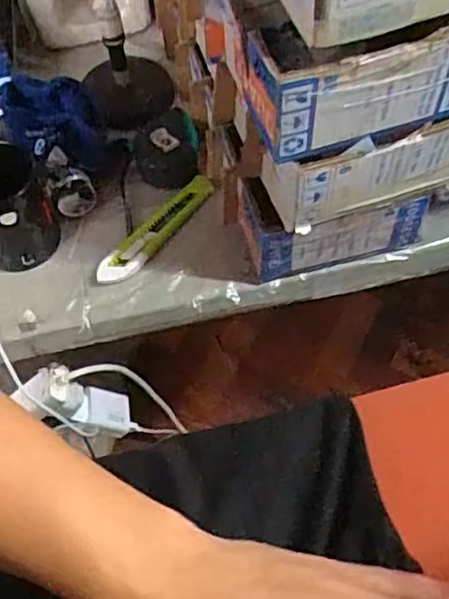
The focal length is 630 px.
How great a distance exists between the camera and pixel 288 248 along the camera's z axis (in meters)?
0.547

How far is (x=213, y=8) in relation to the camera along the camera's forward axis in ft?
1.515

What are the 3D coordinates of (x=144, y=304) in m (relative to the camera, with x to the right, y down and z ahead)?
(-0.076, 0.005, 0.591)

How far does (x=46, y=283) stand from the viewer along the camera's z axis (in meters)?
0.613

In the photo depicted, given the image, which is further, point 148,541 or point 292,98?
point 292,98

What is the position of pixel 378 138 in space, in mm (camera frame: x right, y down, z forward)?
(113, -118, 468)

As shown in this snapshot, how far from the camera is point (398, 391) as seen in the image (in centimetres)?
38.2

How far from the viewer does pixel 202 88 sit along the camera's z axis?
2.131 ft

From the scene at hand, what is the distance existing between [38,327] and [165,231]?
6.05 inches

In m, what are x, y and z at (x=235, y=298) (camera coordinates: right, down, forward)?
(0.010, -0.001, 0.596)

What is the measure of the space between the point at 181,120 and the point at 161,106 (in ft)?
0.338

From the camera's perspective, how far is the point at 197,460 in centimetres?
36.8

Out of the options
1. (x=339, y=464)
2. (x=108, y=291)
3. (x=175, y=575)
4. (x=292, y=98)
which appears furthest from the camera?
(x=108, y=291)

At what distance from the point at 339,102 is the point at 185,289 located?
24.0 centimetres

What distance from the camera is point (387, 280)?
24.69 inches

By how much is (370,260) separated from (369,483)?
298mm

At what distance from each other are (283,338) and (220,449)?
0.995m

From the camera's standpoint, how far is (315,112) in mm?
419

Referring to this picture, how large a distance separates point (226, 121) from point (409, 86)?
20.4cm

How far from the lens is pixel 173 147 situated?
25.47 inches

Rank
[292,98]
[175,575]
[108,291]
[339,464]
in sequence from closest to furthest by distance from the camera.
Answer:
[175,575]
[339,464]
[292,98]
[108,291]

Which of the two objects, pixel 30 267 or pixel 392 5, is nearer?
pixel 392 5

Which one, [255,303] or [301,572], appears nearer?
[301,572]
